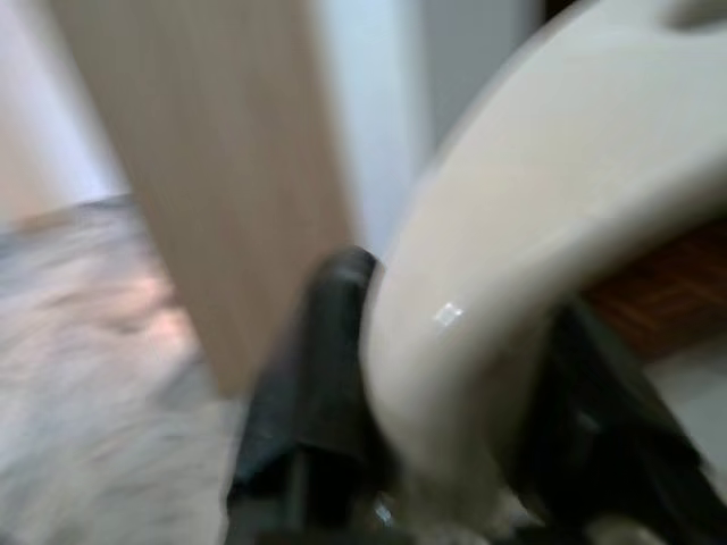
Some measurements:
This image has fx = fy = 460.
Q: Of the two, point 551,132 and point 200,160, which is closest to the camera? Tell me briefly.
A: Point 551,132.
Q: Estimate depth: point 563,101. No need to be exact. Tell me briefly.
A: The depth is 6 cm.
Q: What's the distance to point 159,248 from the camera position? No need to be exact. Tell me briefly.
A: Around 98 cm.
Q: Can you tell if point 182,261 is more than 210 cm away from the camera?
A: no
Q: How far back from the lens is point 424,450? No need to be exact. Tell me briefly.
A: Looks like 6 cm.
